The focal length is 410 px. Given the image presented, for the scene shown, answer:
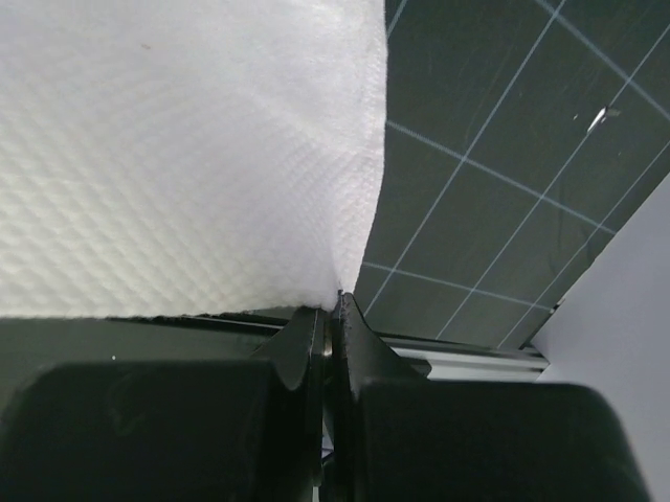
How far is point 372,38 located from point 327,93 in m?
0.034

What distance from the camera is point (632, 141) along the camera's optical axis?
1.202ft

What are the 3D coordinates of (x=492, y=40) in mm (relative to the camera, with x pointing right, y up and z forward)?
(102, 138, 267)

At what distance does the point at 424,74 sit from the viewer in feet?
0.869

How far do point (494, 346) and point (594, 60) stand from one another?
0.317 m

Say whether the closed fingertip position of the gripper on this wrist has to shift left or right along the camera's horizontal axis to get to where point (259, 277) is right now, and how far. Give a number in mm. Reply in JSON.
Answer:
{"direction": "left", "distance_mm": 20}

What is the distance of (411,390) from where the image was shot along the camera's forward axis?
0.033 meters

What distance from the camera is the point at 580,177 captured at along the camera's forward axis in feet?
1.210

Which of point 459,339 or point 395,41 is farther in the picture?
point 459,339

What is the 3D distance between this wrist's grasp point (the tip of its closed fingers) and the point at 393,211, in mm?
185

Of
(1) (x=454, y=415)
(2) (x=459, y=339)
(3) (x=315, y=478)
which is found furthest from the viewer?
(2) (x=459, y=339)

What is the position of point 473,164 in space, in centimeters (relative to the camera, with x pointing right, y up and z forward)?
(10.7, 6.7, 32.0)

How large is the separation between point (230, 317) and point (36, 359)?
13.7cm

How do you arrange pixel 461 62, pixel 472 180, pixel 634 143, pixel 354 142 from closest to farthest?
pixel 354 142 < pixel 461 62 < pixel 472 180 < pixel 634 143

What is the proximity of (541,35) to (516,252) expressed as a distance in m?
0.197

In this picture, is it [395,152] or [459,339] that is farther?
[459,339]

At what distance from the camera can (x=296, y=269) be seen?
12.9 centimetres

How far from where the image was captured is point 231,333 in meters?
0.337

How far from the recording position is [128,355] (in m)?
0.314

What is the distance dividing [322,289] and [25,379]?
28.6 centimetres

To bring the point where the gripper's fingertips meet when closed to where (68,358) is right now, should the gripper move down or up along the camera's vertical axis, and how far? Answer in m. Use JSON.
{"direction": "down", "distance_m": 0.061}

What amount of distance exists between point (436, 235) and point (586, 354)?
328mm

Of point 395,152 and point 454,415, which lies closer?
point 454,415

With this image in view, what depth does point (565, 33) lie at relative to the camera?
0.282 meters

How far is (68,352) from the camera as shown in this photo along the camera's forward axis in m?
0.295

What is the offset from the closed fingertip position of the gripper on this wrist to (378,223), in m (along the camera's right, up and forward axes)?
(0.036, 0.039, 0.173)

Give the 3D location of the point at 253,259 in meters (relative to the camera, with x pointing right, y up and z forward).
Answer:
(-0.024, -0.003, 0.120)
